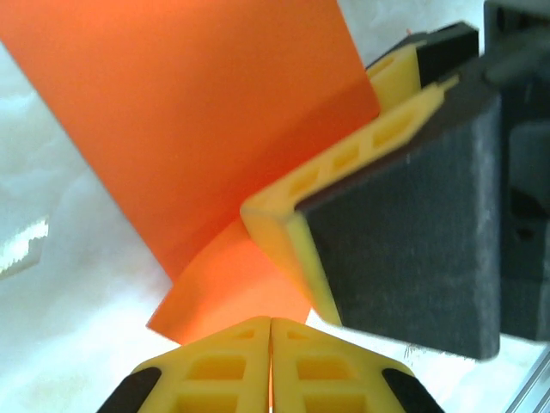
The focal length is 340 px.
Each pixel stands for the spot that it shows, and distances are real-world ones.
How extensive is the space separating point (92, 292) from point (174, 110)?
71mm

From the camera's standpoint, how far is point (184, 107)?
0.12m

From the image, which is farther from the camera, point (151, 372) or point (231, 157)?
point (231, 157)

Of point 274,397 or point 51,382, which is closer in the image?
point 274,397

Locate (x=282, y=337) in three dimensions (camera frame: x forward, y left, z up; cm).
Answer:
(7.7, -0.3, -2.9)

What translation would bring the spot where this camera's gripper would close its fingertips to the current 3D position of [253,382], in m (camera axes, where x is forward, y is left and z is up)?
(-0.034, 0.004, 0.004)

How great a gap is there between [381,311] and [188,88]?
0.311 feet

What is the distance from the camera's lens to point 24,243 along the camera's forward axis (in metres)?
0.11

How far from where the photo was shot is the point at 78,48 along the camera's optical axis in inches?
4.24

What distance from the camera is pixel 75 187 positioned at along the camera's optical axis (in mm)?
114

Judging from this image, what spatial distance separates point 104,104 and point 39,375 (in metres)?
0.10

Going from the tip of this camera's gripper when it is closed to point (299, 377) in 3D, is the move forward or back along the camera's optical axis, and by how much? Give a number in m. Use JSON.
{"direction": "back", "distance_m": 0.031}

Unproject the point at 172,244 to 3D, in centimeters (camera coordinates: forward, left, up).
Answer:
(13.0, 3.7, -1.4)

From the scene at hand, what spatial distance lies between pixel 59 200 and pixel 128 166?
25mm

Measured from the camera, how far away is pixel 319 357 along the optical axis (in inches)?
2.78

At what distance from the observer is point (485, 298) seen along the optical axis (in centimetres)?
6.5

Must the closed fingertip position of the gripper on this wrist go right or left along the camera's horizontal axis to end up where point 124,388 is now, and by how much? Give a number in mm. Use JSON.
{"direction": "left", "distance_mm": 26}

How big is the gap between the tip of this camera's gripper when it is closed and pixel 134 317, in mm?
62

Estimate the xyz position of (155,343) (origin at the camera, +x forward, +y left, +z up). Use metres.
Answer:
(0.132, 0.045, -0.053)

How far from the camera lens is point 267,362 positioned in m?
0.07

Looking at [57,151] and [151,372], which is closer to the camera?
[151,372]

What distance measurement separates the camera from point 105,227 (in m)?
0.12

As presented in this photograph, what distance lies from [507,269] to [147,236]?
0.362 ft

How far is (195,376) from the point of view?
0.226 ft

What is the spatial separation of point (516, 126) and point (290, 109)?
0.08 meters
